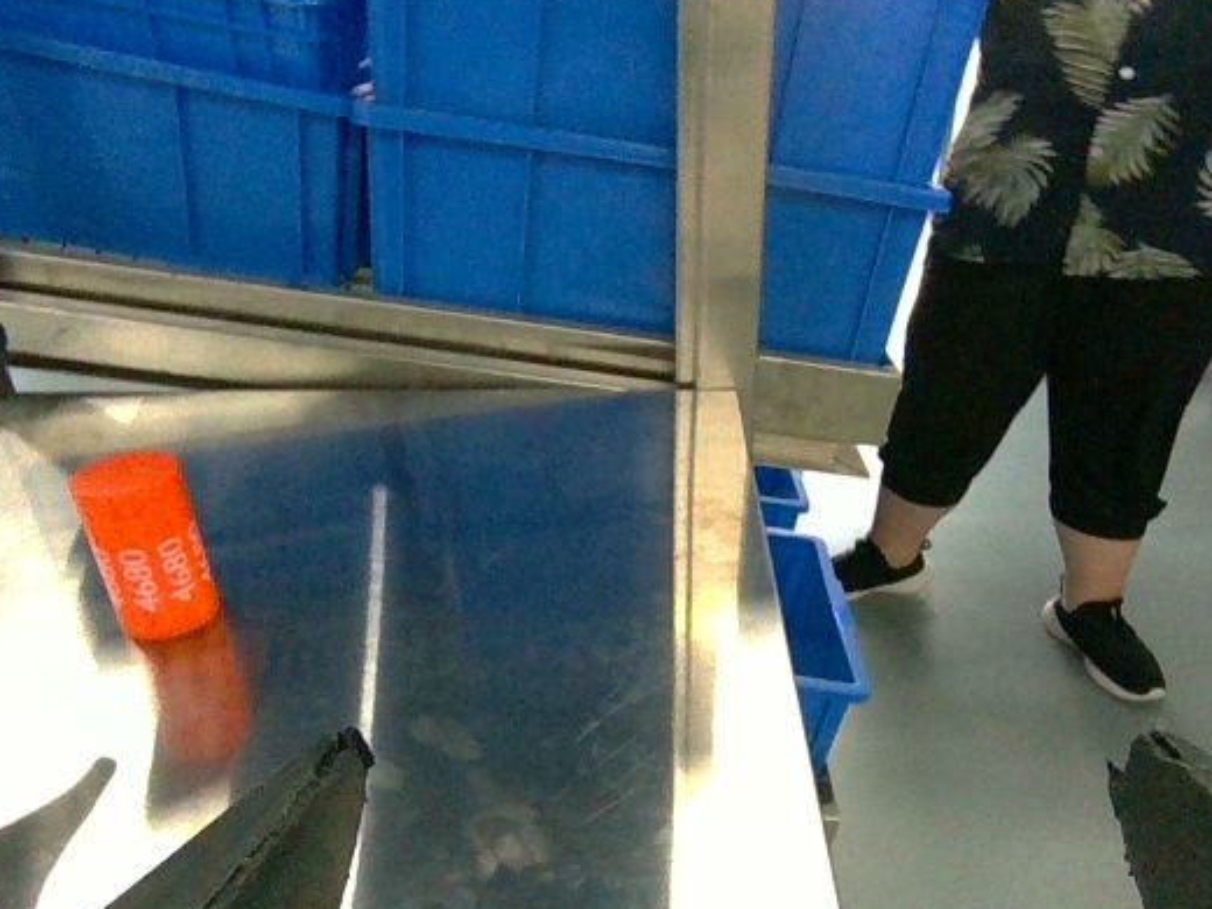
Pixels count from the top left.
* **further back: the capacitor or the person:** the person
* **length (the capacitor):** 3.7 inches
